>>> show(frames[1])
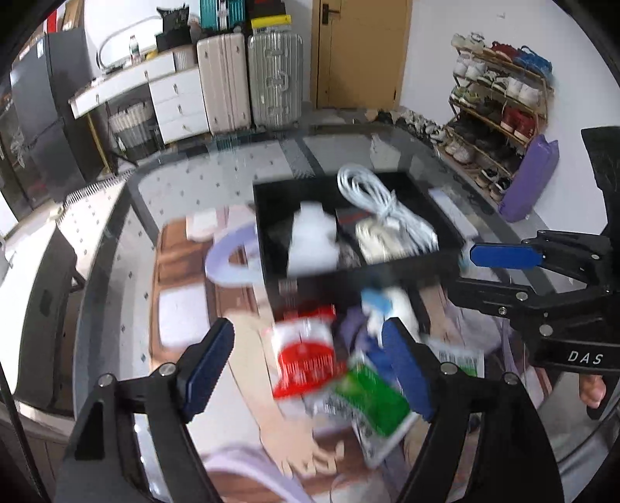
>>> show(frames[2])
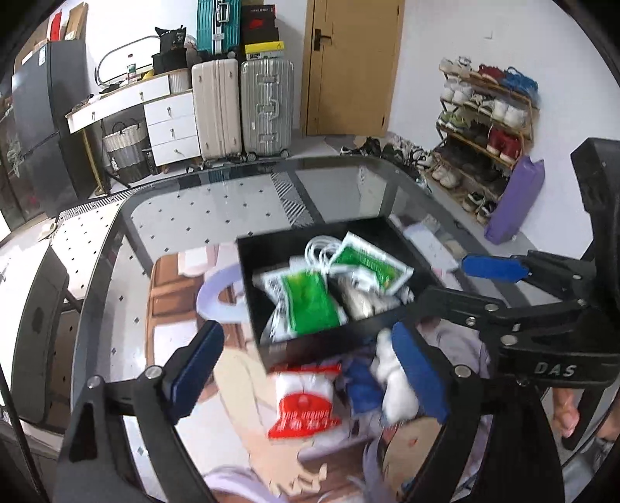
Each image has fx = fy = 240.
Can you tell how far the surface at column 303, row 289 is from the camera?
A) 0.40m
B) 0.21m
B
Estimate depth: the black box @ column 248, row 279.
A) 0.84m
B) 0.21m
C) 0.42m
B
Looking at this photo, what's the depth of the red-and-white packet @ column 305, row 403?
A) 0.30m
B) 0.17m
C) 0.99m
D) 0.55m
B
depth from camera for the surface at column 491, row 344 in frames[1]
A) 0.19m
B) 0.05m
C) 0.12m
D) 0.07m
A
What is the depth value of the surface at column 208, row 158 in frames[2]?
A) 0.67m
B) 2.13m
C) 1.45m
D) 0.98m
C
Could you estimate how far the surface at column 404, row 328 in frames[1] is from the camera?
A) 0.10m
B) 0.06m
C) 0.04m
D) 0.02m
A
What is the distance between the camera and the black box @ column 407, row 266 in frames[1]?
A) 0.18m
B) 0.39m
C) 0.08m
A
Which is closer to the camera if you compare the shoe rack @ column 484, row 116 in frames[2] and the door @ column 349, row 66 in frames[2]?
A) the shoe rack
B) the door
A
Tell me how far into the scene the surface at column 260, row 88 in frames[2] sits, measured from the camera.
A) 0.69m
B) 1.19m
B
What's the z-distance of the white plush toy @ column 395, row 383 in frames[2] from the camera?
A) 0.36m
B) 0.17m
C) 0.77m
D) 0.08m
B
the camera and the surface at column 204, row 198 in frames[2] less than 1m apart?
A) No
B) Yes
B
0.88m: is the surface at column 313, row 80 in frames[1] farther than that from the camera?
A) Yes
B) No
A
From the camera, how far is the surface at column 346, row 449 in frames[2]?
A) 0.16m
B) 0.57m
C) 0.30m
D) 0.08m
A
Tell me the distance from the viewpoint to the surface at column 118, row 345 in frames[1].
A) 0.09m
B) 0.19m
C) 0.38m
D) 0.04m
B
